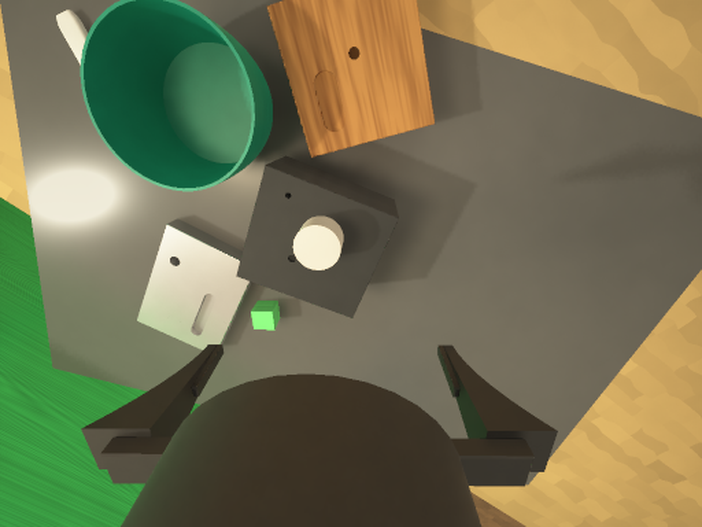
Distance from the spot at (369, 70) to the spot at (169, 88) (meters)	0.15 metres
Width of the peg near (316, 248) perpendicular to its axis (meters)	0.03 metres
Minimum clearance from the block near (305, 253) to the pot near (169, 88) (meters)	0.01 metres
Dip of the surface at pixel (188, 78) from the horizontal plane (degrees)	0 deg
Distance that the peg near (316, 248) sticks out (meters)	0.02 metres
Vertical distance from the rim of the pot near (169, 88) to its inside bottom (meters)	0.07 metres
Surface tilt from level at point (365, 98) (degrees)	0 deg
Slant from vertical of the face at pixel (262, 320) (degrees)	90 deg
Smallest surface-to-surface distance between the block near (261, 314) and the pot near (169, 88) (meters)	0.13 metres
